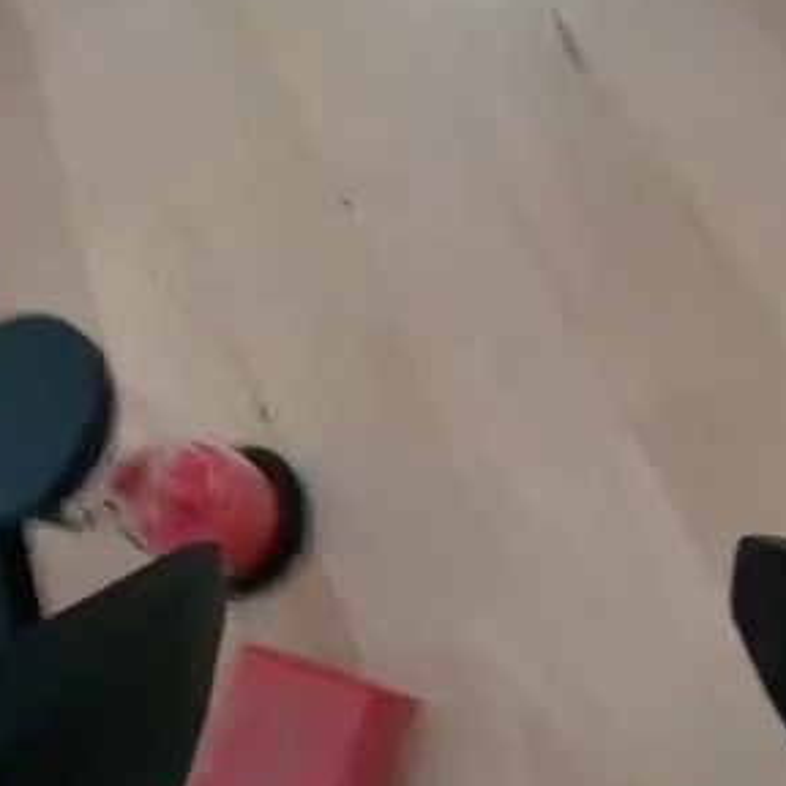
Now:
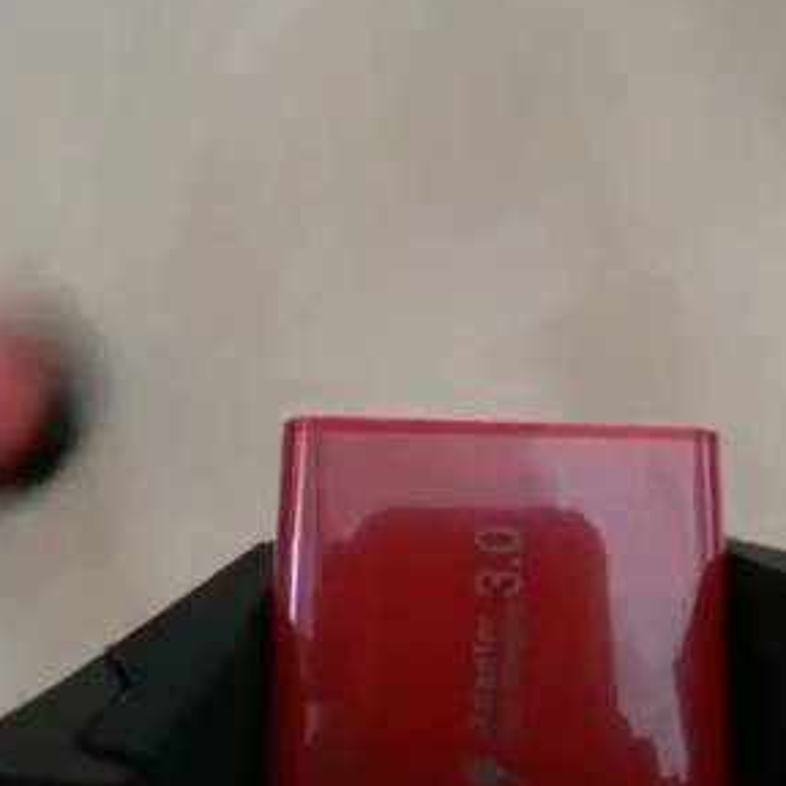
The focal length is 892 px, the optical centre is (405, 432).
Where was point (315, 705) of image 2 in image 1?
moved
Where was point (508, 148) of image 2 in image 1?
[581, 325]
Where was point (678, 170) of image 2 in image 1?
[730, 320]
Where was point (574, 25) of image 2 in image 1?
[630, 213]
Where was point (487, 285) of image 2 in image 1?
[569, 440]
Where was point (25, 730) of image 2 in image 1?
on the gripper
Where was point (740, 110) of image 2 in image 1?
[784, 258]
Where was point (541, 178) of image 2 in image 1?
[610, 345]
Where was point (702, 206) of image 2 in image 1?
[754, 347]
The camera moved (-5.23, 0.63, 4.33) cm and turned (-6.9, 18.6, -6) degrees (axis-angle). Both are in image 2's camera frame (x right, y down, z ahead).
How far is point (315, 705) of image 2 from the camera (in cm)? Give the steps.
Match in image 1: it moved, so can't triangulate
Depth by eye ≈ 8.0 cm
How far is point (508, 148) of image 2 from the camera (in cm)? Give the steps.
Match in image 1: (581, 325)
Lens distortion: small
Corrected for the turn = (581, 325) rotated by (6.9, -18.6, 6) degrees = (305, 219)
Disparity in x = 305 - 508 = -203 px
Pixels from centre = 305 - 405 = -100 px
Depth = (focal length * move right - pixels from centre * move ahead) / disparity = (892 * (-5.23) - (-100) * 4.33) / (-203) = (-4665.16 - (-433)) / (-203) = -4232.16 / (-203) = 20.8 cm
